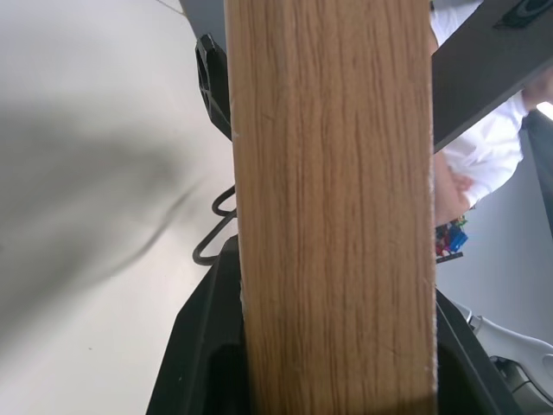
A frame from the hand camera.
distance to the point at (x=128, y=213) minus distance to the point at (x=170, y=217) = -4 centimetres
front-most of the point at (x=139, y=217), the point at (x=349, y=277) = the point at (x=349, y=277)
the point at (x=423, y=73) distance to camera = 5 centimetres
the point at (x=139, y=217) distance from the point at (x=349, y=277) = 23 centimetres
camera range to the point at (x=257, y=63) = 5 centimetres
